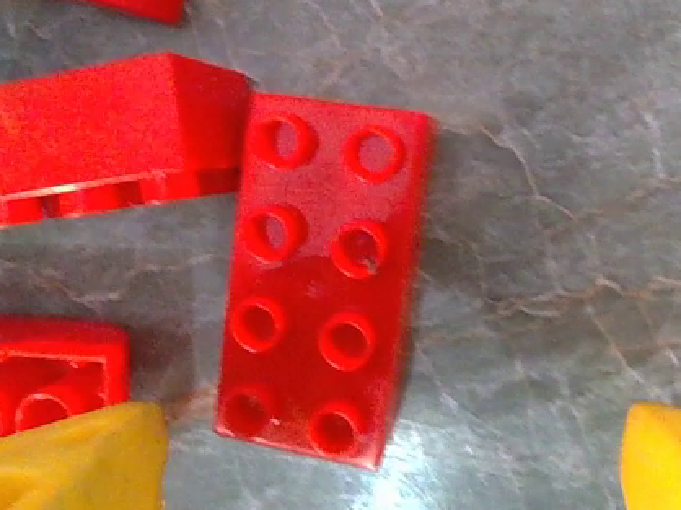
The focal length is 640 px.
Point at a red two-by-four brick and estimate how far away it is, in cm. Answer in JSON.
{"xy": [325, 282], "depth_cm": 11.0}
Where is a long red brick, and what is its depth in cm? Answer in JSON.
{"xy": [46, 144], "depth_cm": 10.5}
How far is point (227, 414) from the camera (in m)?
0.113
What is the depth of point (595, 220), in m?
0.121
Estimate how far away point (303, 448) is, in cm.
11.2
